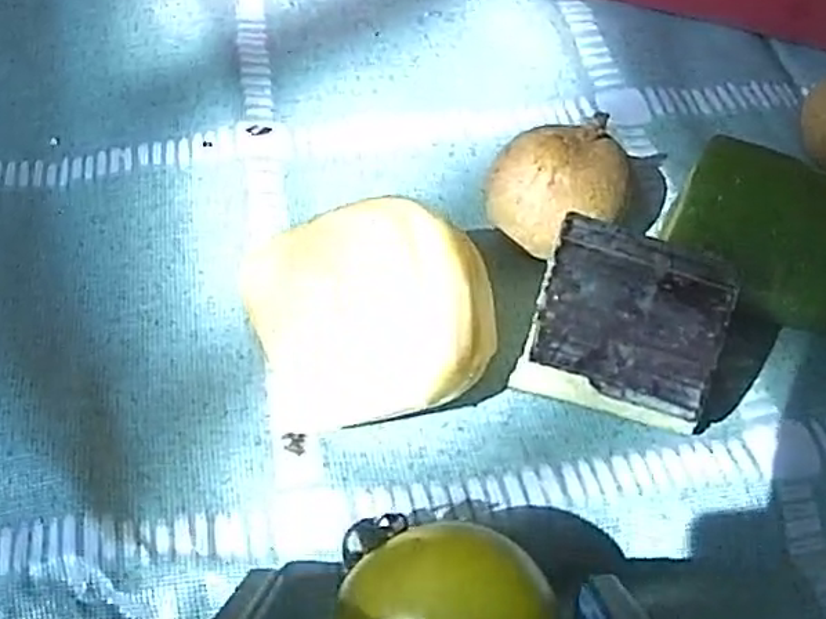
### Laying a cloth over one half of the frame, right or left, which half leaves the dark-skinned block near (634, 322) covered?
right

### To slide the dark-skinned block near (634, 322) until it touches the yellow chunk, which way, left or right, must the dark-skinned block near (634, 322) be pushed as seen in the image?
left

